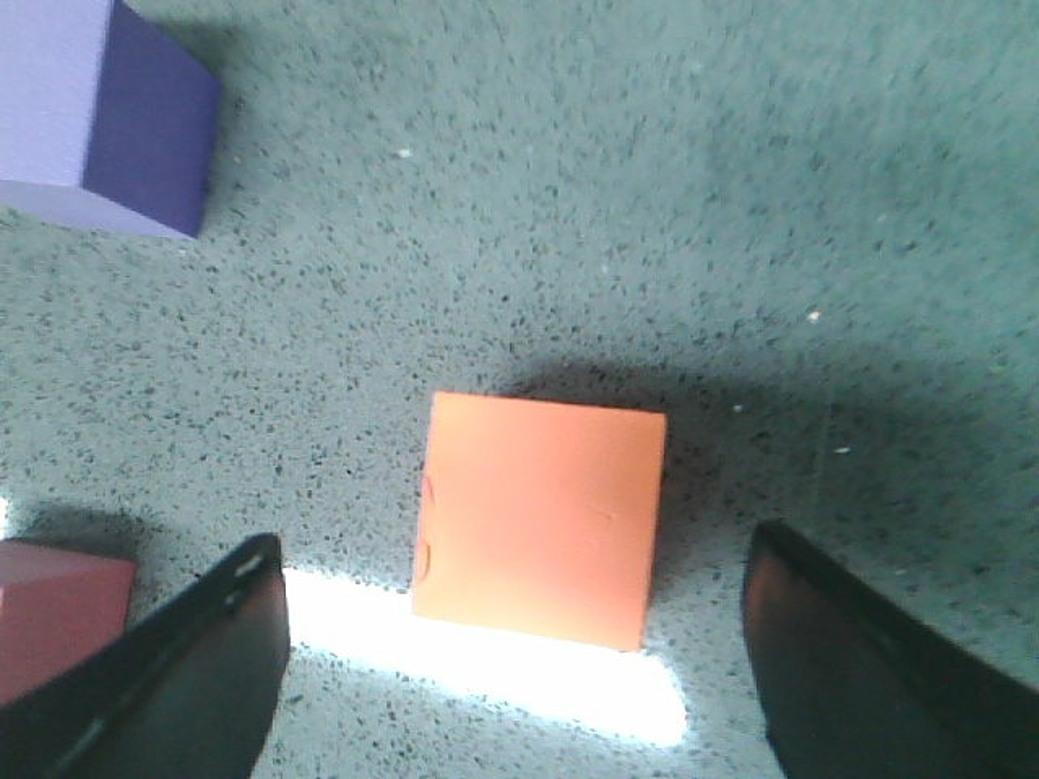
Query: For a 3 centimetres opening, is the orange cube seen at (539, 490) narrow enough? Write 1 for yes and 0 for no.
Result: 0
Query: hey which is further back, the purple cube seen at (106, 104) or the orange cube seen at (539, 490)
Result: The purple cube.
